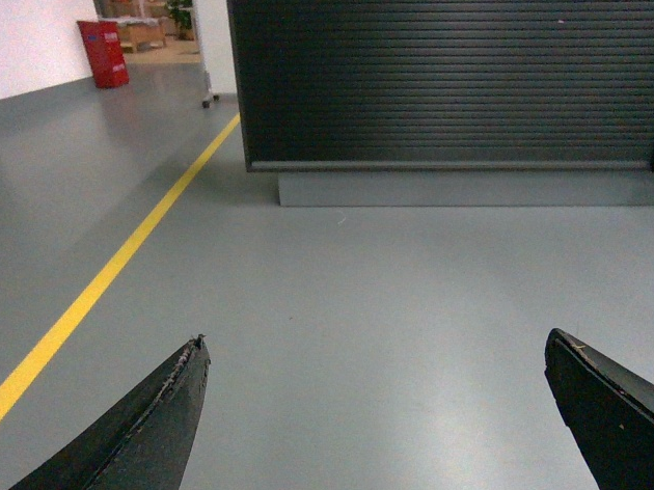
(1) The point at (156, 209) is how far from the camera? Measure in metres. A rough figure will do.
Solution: 1.63 metres.
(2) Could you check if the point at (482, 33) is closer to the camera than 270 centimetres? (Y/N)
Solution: Y.
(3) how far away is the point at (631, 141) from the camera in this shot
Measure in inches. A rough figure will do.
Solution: 53 inches.
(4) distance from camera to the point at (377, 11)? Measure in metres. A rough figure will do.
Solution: 1.18 metres.
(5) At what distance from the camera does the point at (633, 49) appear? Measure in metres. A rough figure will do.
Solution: 1.18 metres.
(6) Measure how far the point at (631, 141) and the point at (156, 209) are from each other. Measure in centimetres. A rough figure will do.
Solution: 169 centimetres.
